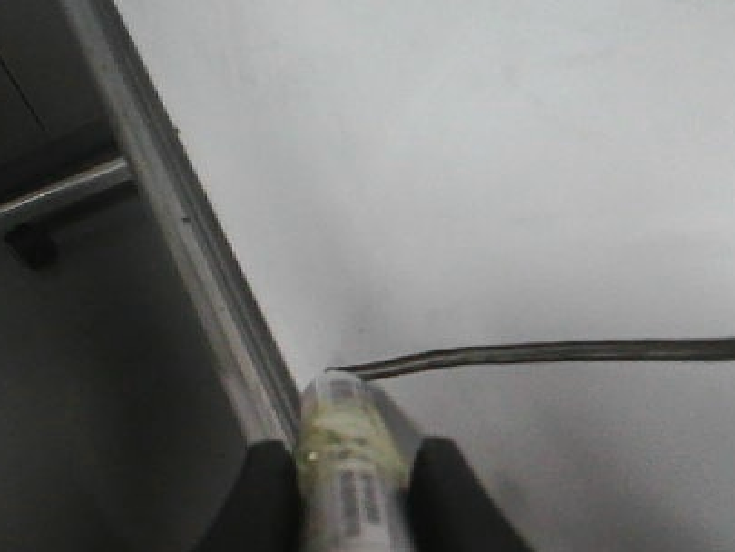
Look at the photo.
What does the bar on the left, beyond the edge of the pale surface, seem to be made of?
It seems to be made of metal.
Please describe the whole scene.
Two dark gripper fingers are at the bottom of the view, with a pale, rounded object with yellowish parts and a printed label between them. Behind it is a whitish surface with a dark, thin strip running across it toward the right. On the left is the surface's edge, with a dark area and a metal bar beyond it.
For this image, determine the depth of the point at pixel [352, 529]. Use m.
0.093 m
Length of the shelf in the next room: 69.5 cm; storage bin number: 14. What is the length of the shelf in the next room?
69.5 cm
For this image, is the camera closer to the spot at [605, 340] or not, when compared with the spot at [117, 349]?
yes
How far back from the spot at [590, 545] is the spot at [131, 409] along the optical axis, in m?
0.947 m
